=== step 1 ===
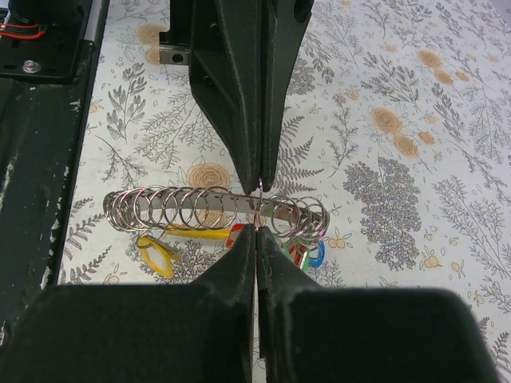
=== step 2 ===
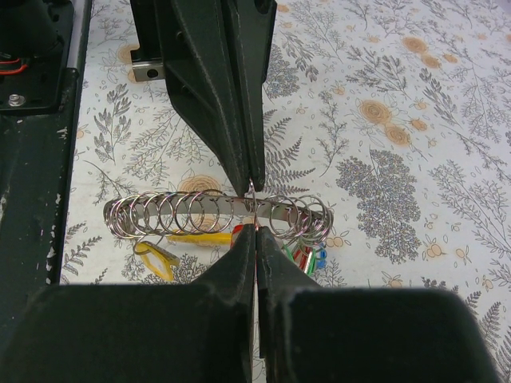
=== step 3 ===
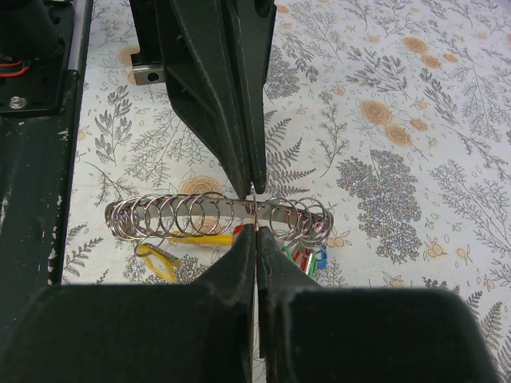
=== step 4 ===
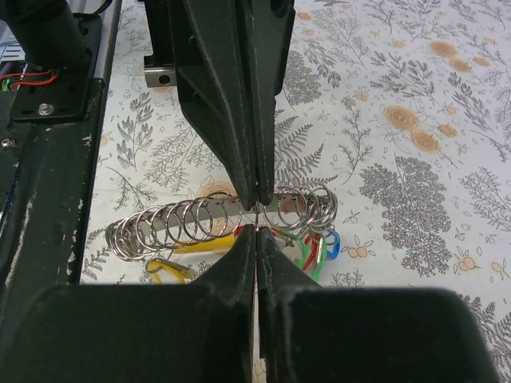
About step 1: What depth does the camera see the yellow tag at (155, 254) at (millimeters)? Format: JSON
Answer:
{"value_mm": 241}
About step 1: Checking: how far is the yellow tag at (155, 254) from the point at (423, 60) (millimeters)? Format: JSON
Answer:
{"value_mm": 472}
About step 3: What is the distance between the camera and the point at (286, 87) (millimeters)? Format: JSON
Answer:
{"value_mm": 381}
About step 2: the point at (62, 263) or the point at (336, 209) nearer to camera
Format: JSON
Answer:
{"value": "point at (62, 263)"}
